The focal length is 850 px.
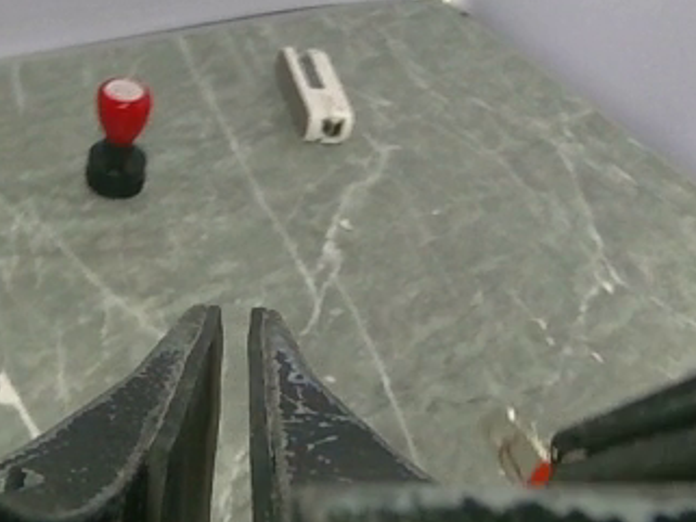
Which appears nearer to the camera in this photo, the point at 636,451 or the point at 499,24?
the point at 636,451

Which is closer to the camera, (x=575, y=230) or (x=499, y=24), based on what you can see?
(x=575, y=230)

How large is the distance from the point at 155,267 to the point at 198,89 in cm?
20.8

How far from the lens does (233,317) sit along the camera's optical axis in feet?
1.669

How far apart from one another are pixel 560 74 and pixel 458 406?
510 millimetres

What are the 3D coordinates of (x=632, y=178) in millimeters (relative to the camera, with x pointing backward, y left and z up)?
(-745, -241, 71)

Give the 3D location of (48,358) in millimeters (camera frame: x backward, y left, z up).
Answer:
(-449, 162, -53)

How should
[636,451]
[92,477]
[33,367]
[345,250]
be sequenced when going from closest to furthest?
1. [92,477]
2. [636,451]
3. [33,367]
4. [345,250]

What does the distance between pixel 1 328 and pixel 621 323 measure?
0.405 metres

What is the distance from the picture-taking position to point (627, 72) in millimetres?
848

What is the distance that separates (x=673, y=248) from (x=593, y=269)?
89mm

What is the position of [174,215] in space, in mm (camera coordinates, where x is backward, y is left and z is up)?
(-557, 116, 30)

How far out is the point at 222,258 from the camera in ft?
1.775

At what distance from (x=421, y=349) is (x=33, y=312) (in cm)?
23.3

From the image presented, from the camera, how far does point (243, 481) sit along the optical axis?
7.6 centimetres

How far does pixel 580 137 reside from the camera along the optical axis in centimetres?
77.3

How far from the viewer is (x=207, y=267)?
531mm

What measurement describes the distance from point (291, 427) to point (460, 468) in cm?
40.1

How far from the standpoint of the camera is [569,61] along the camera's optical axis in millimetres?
893

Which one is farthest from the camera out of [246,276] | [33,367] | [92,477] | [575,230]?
[575,230]

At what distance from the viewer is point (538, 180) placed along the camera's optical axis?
0.704m

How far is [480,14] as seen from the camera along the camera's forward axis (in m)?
0.957

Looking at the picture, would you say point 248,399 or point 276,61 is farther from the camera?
point 276,61
